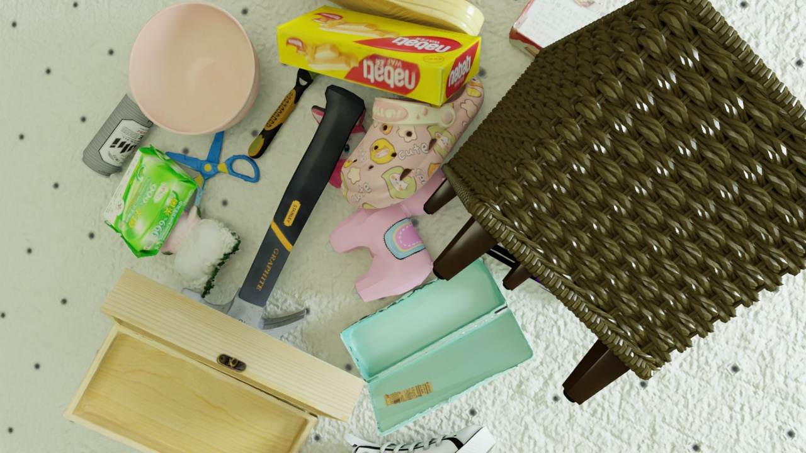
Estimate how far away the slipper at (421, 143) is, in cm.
59.8
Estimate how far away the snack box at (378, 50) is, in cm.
60.8
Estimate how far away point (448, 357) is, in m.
0.608
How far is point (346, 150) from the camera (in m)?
0.635
